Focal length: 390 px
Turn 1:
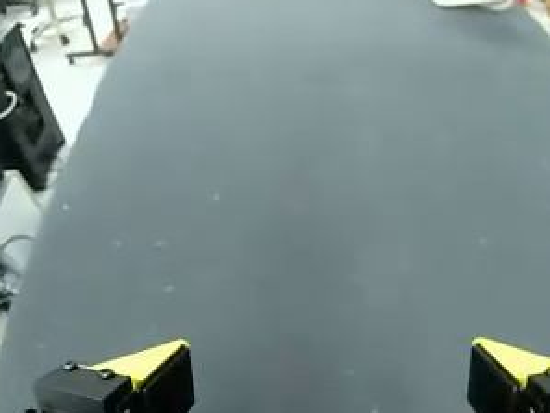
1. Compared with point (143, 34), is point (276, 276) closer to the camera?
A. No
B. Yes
B.
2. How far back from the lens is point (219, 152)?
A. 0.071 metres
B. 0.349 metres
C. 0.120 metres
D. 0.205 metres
B.
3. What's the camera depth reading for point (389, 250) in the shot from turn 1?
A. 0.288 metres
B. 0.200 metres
A.
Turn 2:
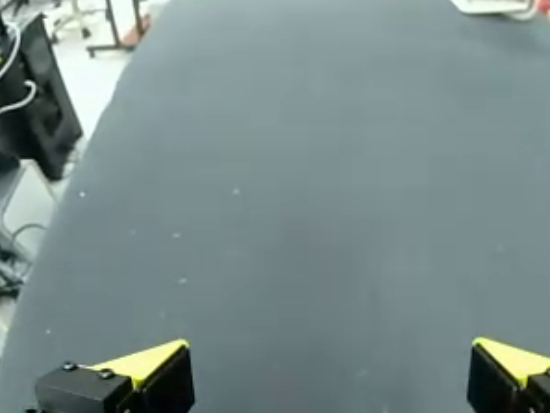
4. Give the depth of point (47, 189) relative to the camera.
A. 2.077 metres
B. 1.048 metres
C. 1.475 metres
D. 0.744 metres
B.
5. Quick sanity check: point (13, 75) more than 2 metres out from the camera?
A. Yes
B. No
B.
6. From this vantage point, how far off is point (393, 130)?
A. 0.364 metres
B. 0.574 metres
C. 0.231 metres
A.
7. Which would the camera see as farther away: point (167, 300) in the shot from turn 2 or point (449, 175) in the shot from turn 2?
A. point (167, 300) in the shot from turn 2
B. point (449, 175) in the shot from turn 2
B.
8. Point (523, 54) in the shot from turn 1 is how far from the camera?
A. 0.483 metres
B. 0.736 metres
A.
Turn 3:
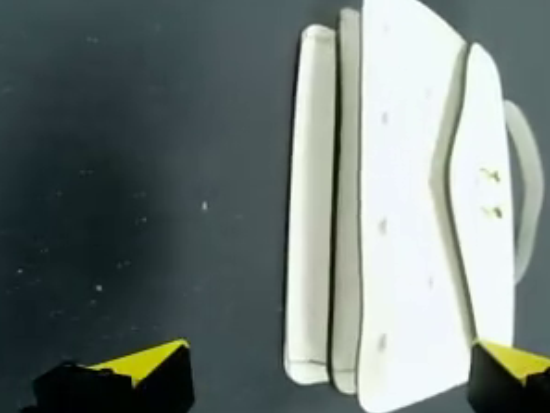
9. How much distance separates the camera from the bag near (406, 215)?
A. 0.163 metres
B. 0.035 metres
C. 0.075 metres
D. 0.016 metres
A.
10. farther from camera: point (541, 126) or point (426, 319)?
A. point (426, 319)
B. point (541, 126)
B.
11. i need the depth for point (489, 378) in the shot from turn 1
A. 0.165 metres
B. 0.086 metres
B.
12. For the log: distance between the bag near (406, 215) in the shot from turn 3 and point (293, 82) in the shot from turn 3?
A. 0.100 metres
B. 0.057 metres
A.
